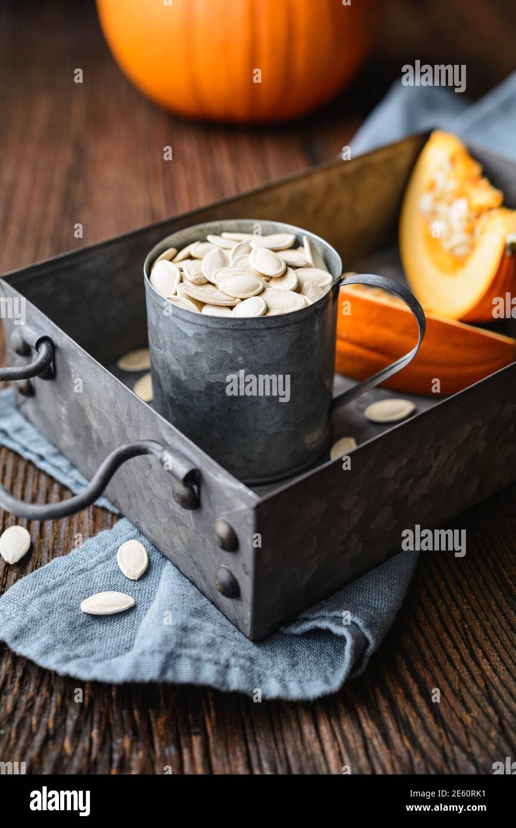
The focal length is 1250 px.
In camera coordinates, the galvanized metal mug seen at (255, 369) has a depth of 458 mm.
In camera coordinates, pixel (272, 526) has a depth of 410 mm.
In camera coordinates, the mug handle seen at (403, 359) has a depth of 482 mm.
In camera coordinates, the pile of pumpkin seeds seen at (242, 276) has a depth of 472 mm.
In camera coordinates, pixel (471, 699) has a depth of 434 mm.
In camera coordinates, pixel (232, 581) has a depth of 427 mm.
